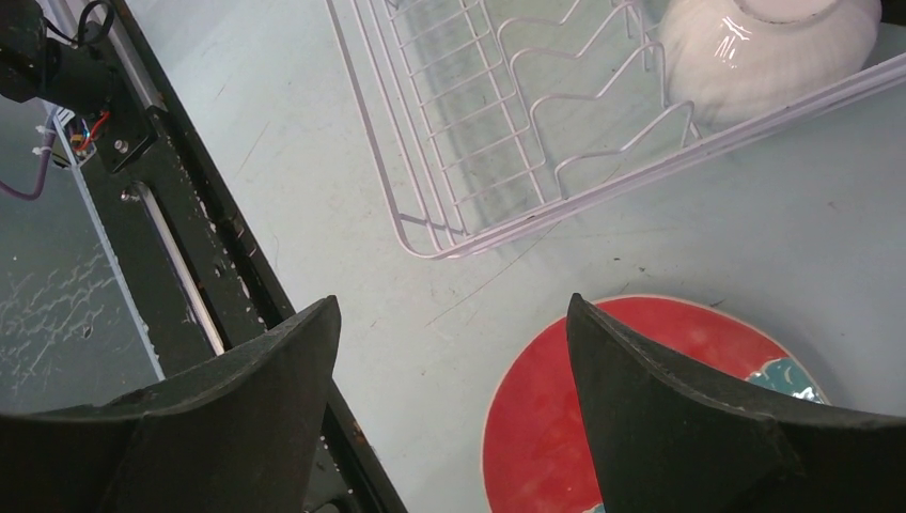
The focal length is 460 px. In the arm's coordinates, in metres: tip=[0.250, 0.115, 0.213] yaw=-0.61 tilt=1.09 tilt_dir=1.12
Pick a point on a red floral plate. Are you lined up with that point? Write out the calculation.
Red floral plate: at (543, 420)
Where the gripper would land if lowered straight down: (537, 325)
Gap right in the picture ≈ 0.004 m
Gap up in the picture ≈ -0.065 m
Picture right, in the arm's axes = (cos(yaw), sin(yaw)) = (cos(-0.61), sin(-0.61)) = (0.820, -0.573)
Picture up, in the arm's axes = (-sin(yaw), cos(yaw)) = (0.573, 0.820)
Move = gap right × picture right + gap up × picture up = 0.004 × (0.820, -0.573) + (-0.065) × (0.573, 0.820) = (-0.034, -0.056) m
Goal = tip + move = (0.250, 0.115) + (-0.034, -0.056) = (0.216, 0.059) m
Distance to move = √((-0.034)² + (-0.056)²) = 0.066 m
Lined up (within 0.02 m)? 0.066 ≥ 0.02, so no
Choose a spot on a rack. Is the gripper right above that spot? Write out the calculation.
Rack: at (481, 161)
Where the gripper would land if lowered straight down: (537, 325)
Gap right in the picture ≈ -0.040 m
Gap up in the picture ≈ 0.132 m
Picture right, in the arm's axes = (cos(yaw), sin(yaw)) = (cos(-0.61), sin(-0.61)) = (0.820, -0.573)
Picture up, in the arm's axes = (-sin(yaw), cos(yaw)) = (0.573, 0.820)
Move = gap right × picture right + gap up × picture up = -0.040 × (0.820, -0.573) + 0.132 × (0.573, 0.820) = (0.043, 0.131) m
Goal = tip + move = (0.250, 0.115) + (0.043, 0.131) = (0.293, 0.246) m
Distance to move = √(0.043² + 0.131²) = 0.138 m
Lined up (within 0.02 m)? 0.138 ≥ 0.02, so no
